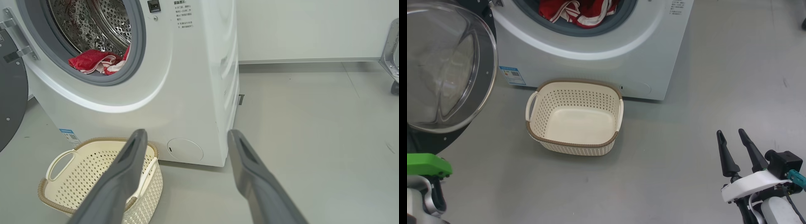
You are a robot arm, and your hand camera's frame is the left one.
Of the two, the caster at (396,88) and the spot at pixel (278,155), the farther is the caster at (396,88).
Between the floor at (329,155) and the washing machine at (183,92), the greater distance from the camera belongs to the floor.
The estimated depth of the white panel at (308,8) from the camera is 0.801 m.
